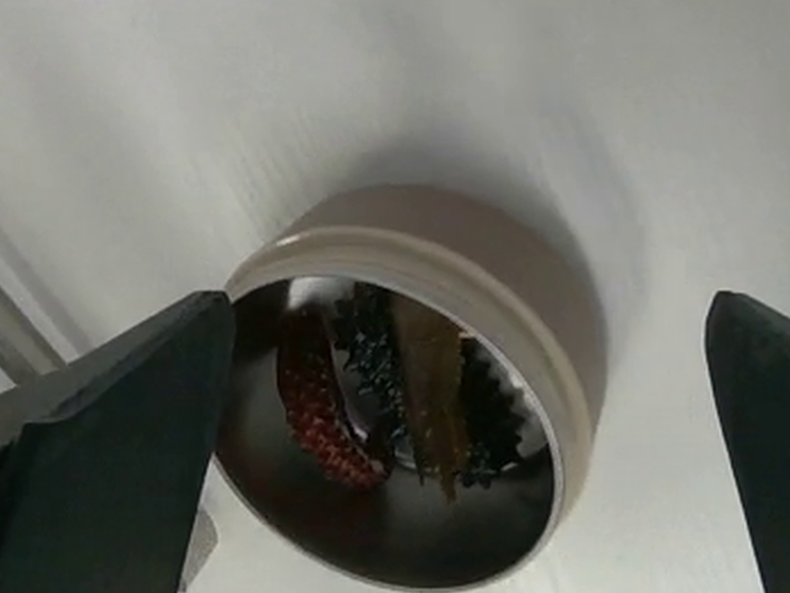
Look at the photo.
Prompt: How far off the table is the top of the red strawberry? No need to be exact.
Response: 4 centimetres

